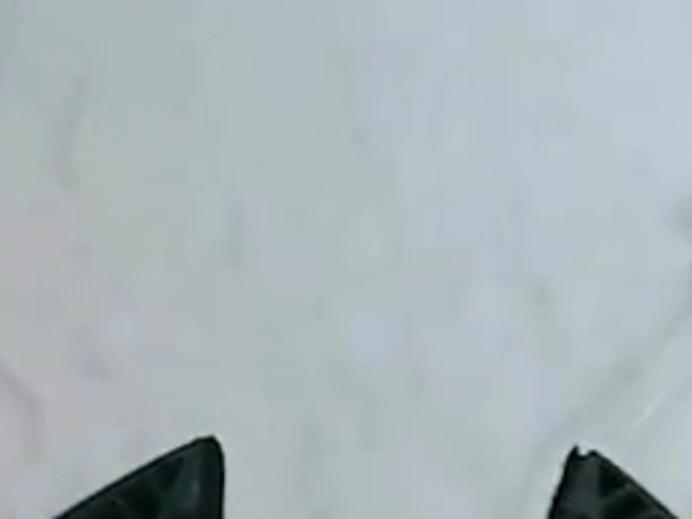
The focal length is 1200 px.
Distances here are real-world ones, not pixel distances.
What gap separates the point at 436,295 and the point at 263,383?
4.6 centimetres

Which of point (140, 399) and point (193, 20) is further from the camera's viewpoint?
point (193, 20)

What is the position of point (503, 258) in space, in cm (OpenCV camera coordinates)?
(3.7, 0.0, 28.2)

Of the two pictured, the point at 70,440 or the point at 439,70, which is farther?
the point at 439,70

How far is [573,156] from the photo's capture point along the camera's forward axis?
30.6 centimetres

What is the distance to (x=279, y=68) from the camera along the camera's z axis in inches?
12.56

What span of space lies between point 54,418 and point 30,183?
67mm

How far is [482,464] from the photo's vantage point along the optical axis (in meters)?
0.246

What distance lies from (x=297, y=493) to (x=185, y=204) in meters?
0.080

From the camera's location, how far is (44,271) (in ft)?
0.874

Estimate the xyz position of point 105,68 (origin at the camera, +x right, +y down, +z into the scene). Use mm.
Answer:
(-63, -50, 313)

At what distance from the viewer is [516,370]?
26.2 centimetres

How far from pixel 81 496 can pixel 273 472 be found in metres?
0.038

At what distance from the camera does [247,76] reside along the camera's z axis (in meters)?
0.316

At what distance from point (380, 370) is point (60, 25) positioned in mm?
136

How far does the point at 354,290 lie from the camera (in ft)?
0.891

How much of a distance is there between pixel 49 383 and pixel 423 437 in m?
0.079

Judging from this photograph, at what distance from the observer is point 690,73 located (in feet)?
1.086

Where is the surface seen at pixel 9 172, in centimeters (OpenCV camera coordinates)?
(-8.0, -2.1, 28.5)

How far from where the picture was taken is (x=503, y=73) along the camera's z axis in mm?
325
